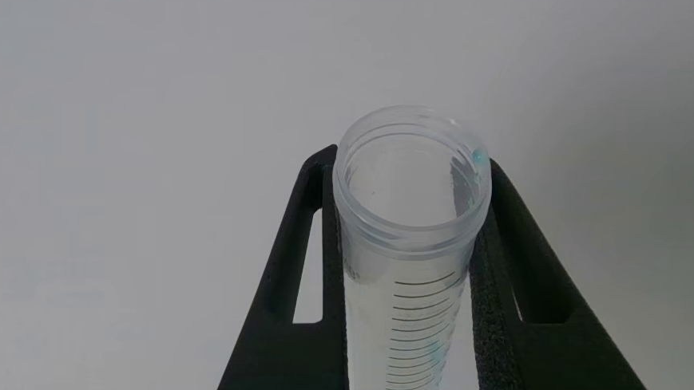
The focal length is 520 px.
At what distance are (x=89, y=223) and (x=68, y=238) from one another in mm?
15

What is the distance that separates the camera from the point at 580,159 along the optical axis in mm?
324

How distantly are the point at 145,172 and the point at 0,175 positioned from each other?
3.44 inches

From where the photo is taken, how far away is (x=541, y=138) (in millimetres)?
326

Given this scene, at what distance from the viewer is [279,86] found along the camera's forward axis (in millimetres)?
342

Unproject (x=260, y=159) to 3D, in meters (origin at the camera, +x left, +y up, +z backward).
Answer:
(0.056, 0.023, -0.334)

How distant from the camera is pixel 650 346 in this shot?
1.017ft

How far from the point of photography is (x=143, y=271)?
318 millimetres

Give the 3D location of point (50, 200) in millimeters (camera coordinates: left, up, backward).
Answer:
(183, -3, -320)

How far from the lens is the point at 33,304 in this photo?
1.024 ft

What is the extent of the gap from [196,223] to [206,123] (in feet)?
0.216

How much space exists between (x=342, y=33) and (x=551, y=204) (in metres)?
0.176

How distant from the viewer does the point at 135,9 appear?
337 millimetres

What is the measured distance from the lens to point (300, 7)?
347 millimetres
